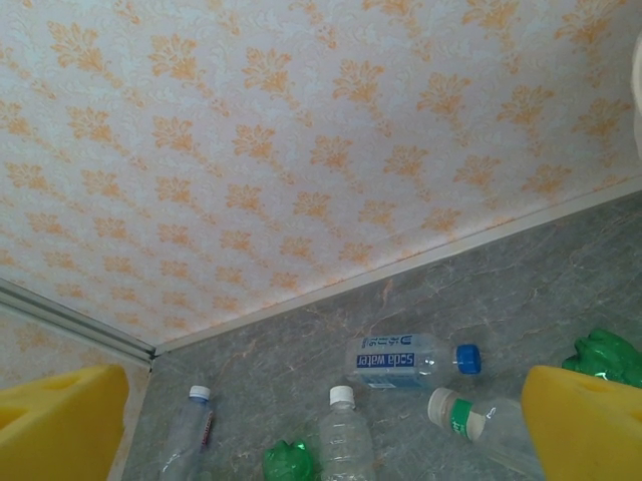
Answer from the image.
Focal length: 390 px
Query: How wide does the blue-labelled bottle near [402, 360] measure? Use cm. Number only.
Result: 6.2
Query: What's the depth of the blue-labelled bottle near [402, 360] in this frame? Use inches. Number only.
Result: 18.0
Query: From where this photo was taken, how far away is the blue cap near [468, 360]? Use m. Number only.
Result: 0.432
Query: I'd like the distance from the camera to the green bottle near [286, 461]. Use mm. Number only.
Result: 472
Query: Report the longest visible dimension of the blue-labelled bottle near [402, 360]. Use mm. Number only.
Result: 159
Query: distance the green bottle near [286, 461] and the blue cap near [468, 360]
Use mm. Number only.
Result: 250
